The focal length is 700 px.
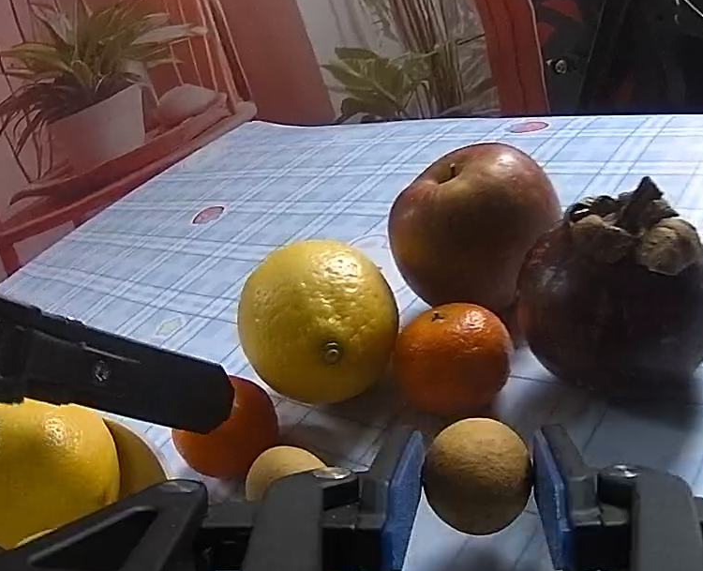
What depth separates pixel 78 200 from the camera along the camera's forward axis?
93.3 centimetres

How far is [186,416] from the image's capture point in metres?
0.161

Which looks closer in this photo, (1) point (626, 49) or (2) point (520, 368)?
(2) point (520, 368)

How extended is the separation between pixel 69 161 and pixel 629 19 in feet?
2.877

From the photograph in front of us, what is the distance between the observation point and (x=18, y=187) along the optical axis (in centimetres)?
89.5

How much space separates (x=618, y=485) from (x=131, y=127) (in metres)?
0.937

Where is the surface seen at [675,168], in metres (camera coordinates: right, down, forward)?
(0.155, -0.057, 0.310)

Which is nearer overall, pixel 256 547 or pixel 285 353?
pixel 256 547

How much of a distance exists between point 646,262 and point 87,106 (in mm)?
886

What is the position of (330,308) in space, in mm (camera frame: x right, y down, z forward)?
(-7, 7, 216)

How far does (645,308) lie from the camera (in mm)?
167

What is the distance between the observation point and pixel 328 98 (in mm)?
1029

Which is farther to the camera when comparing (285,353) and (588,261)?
(285,353)

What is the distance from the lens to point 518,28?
1092 millimetres

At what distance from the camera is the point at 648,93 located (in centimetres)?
105.4

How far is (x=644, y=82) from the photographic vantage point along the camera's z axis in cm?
105.1

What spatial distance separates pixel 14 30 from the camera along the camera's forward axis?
819 millimetres

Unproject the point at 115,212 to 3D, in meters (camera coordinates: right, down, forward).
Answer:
(-0.206, -0.061, 0.582)

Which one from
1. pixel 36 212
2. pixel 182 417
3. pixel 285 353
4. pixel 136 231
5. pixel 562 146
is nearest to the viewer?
pixel 182 417

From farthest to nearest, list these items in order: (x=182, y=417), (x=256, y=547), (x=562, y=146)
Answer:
1. (x=562, y=146)
2. (x=182, y=417)
3. (x=256, y=547)

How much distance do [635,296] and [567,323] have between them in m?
0.020

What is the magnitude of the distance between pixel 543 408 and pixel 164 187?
0.464 metres

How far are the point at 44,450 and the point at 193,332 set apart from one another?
0.144m
